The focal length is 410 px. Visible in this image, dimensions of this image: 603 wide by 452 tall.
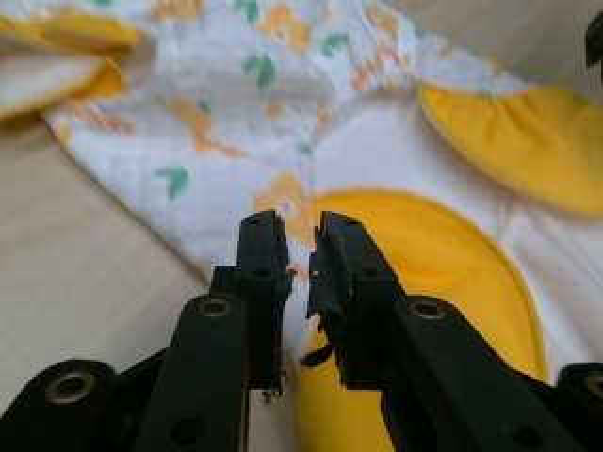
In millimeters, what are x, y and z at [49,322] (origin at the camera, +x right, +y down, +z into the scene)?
(-82, 32, 125)

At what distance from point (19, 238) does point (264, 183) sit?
0.302 ft

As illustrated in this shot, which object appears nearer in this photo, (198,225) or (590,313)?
(198,225)

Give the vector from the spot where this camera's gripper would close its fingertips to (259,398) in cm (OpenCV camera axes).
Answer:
(-1.2, 4.3, 0.3)

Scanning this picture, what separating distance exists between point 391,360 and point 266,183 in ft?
0.32

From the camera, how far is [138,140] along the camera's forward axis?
16.3 centimetres

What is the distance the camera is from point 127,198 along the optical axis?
15.1cm

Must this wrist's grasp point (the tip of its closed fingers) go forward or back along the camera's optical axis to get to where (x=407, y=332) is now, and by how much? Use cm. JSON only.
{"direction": "back", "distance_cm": 4.6}

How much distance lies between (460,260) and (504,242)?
0.130 ft

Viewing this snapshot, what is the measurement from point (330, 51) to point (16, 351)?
17.7cm

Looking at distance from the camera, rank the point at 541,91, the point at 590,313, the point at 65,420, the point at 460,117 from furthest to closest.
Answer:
1. the point at 541,91
2. the point at 460,117
3. the point at 590,313
4. the point at 65,420

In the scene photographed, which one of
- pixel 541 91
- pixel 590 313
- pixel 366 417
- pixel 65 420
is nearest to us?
pixel 65 420

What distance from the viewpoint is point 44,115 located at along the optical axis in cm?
16.4

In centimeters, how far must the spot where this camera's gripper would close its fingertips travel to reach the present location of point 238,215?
4.6

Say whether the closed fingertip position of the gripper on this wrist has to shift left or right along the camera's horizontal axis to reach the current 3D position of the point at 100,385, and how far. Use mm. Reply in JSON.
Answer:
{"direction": "left", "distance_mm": 28}

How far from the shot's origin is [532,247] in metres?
0.18

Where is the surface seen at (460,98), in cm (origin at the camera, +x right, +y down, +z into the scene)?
(7.6, -6.1, 20.4)

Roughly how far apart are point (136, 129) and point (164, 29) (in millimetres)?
43

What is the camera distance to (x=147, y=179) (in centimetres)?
15.4

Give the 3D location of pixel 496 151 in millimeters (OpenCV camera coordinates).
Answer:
(87, -33, 192)

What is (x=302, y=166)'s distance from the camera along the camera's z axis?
0.553 ft

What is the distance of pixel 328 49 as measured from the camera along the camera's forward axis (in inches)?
7.70

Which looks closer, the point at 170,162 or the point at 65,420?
the point at 65,420

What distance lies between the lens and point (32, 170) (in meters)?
0.15

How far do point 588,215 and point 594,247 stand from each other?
17 millimetres

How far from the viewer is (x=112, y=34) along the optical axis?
0.16 metres

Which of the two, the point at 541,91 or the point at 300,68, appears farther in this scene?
the point at 541,91
